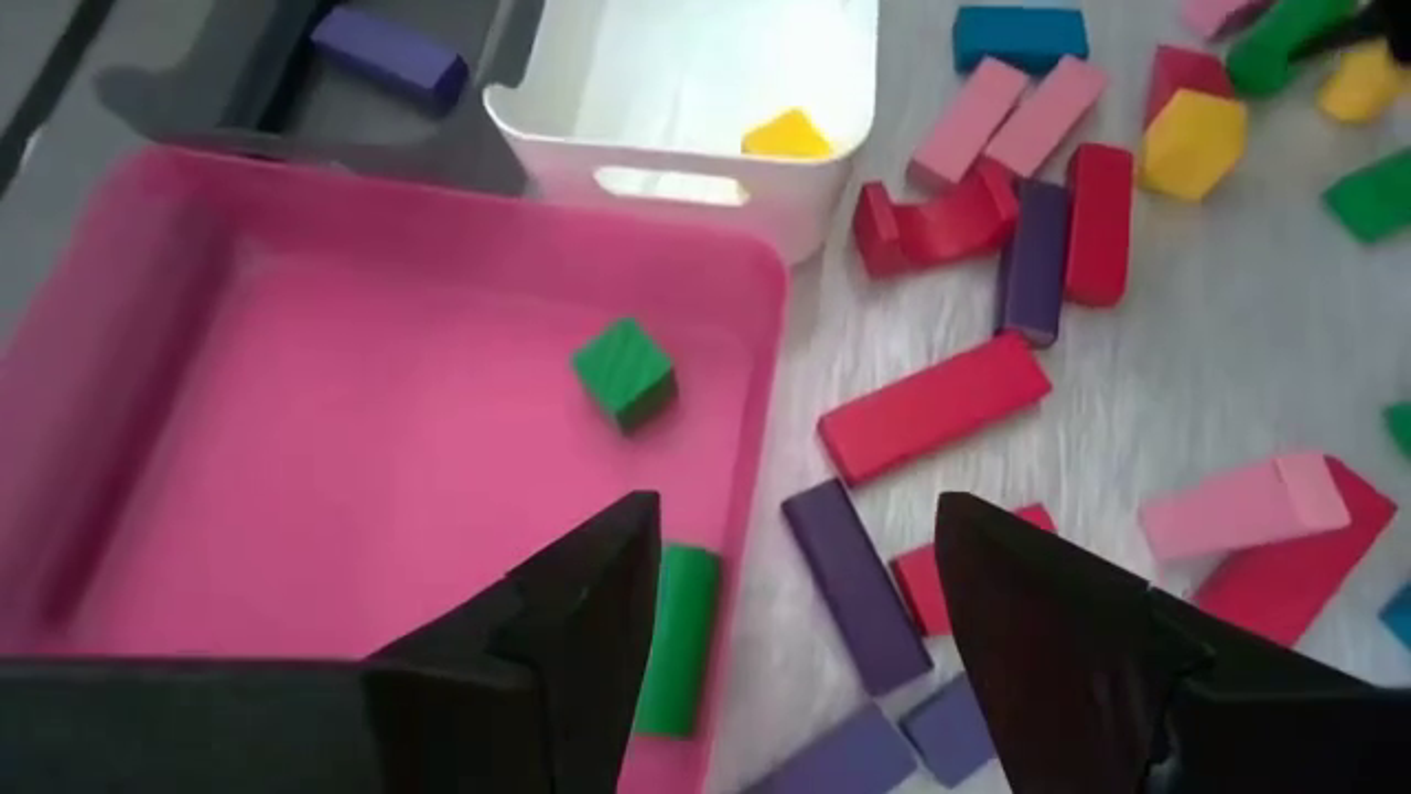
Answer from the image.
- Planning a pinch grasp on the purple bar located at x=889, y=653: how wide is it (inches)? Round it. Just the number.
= 1
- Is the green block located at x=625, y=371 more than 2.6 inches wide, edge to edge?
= nope
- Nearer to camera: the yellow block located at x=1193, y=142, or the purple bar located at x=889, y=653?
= purple bar
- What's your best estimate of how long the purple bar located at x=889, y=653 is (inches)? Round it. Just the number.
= 3
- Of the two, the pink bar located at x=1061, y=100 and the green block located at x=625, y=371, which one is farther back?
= pink bar
